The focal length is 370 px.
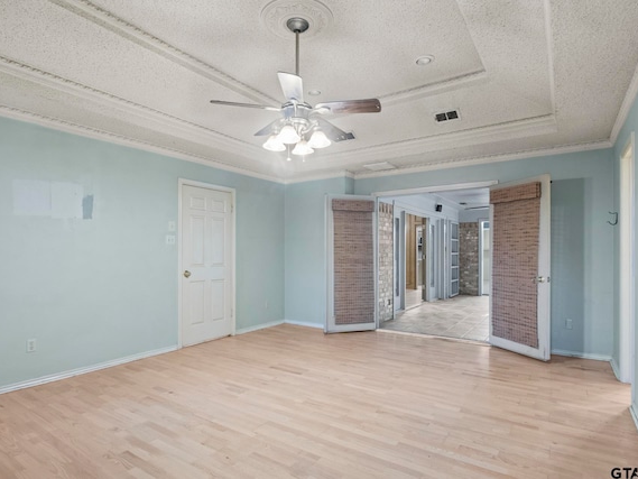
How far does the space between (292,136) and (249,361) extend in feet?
9.13

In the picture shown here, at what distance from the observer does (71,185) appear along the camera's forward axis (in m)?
3.77

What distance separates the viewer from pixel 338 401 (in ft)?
10.4

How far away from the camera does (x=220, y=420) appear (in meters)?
2.81

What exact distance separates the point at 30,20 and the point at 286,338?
441cm

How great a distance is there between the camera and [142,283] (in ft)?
14.5

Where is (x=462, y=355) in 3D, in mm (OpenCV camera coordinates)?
(1735, 1399, 4520)

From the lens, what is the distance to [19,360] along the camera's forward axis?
3.40 m

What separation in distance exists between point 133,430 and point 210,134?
3172 mm

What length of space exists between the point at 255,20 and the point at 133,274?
10.5ft

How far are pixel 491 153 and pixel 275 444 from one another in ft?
14.1

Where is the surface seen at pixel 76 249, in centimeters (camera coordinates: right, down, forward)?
(-252, 11, 381)

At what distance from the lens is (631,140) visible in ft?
9.86

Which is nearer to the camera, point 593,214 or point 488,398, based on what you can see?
point 488,398

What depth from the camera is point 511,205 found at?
4.65 meters

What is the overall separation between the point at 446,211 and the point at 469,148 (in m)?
5.43

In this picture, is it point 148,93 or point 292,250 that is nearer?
point 148,93

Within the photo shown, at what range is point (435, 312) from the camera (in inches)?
299

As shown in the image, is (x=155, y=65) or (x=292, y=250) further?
(x=292, y=250)

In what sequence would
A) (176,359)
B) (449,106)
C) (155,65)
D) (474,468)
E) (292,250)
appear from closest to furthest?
1. (474,468)
2. (155,65)
3. (449,106)
4. (176,359)
5. (292,250)

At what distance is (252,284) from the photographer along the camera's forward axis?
594cm

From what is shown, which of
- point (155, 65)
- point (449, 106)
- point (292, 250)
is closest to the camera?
point (155, 65)

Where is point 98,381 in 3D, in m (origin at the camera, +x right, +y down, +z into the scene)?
(-2.17, 1.40, 3.59)
